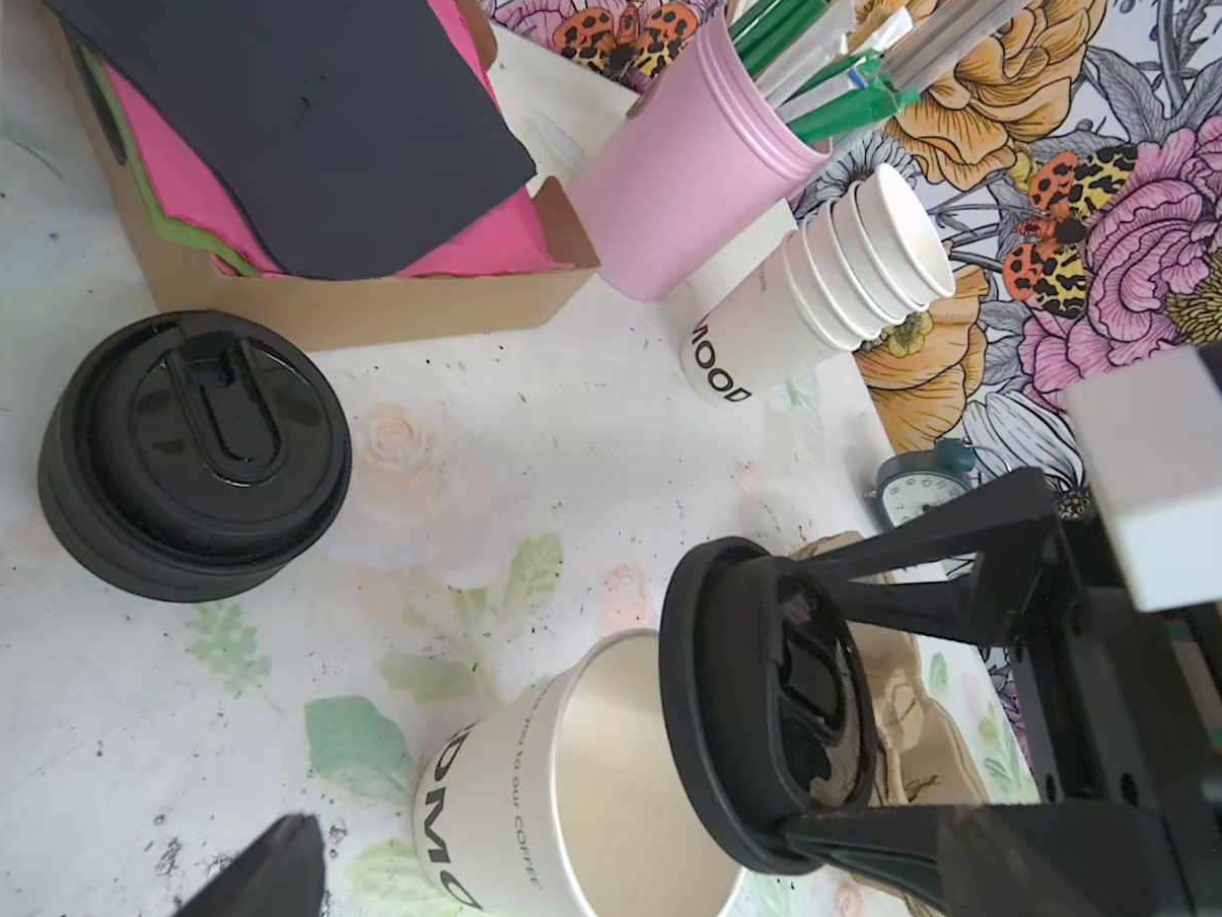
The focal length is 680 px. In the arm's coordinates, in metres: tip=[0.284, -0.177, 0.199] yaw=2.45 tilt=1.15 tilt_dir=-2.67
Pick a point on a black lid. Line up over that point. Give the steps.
Black lid: at (198, 435)
Spot straight below the gripper: (246, 878)
Offset right in the picture ≈ -0.056 m
Offset up in the picture ≈ 0.110 m
Picture right, in the arm's axes = (cos(yaw), sin(yaw)) = (cos(2.45), sin(2.45)) = (-0.770, 0.638)
Picture up, in the arm's axes = (-sin(yaw), cos(yaw)) = (-0.638, -0.770)
Move = offset right · picture right + offset up · picture up = -0.056 · (-0.770, 0.638) + 0.110 · (-0.638, -0.770) = (-0.027, -0.120) m
New position = tip + move = (0.284, -0.177) + (-0.027, -0.120) = (0.257, -0.297) m
Distance to move = √((-0.027)² + (-0.120)²) = 0.123 m
Already lined up (within 0.02 m)? 0.123 ≥ 0.02, so no
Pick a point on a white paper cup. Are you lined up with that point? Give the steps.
White paper cup: at (759, 339)
Spot straight below the gripper: (246, 878)
Offset right in the picture ≈ 0.228 m
Offset up in the picture ≈ 0.303 m
Picture right, in the arm's axes = (cos(yaw), sin(yaw)) = (cos(2.45), sin(2.45)) = (-0.770, 0.638)
Picture up, in the arm's axes = (-sin(yaw), cos(yaw)) = (-0.638, -0.770)
Move = offset right · picture right + offset up · picture up = 0.228 · (-0.770, 0.638) + 0.303 · (-0.638, -0.770) = (-0.369, -0.088) m
New position = tip + move = (0.284, -0.177) + (-0.369, -0.088) = (-0.085, -0.265) m
Distance to move = √((-0.369)² + (-0.088)²) = 0.379 m
Lined up (within 0.02 m)? 0.379 ≥ 0.02, so no
